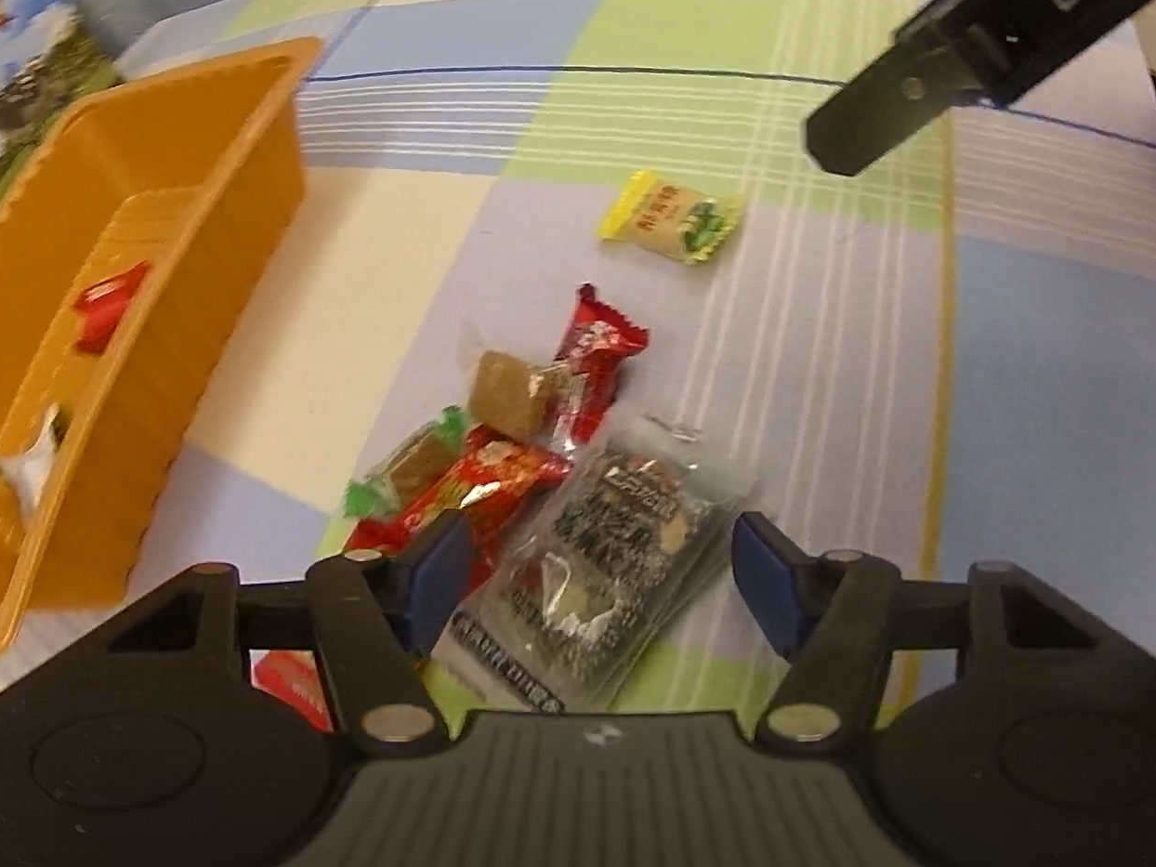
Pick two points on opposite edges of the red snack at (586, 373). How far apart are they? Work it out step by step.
Physical span ≈ 1.9 cm
Edges: (556, 355), (615, 391)
Span in pixels = √((615 − 556)² + (391 − 355)²) = 69 px
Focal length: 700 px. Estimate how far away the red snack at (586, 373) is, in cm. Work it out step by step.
Depth = focal length × physical span ÷ span in pixels = 700 × 1.9 ÷ 69 = 19.3 cm
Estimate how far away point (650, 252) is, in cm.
22.9
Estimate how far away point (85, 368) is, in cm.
27.2
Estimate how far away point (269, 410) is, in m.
0.234
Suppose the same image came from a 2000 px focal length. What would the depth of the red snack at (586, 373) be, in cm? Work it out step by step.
Depth = focal length × physical span ÷ span in pixels = 2000 × 1.9 ÷ 69 = 55.1 cm
